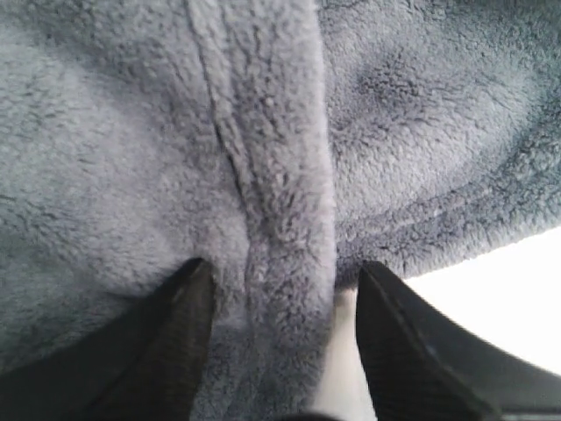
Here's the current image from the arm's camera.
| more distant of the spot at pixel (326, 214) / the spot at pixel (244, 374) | the spot at pixel (244, 374) |
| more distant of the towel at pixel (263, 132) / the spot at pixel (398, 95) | the spot at pixel (398, 95) |
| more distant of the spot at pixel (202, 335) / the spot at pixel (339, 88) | the spot at pixel (339, 88) |
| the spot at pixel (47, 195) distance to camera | 94 mm |
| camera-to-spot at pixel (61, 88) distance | 95 mm |
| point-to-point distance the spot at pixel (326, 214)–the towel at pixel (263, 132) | 23 mm |
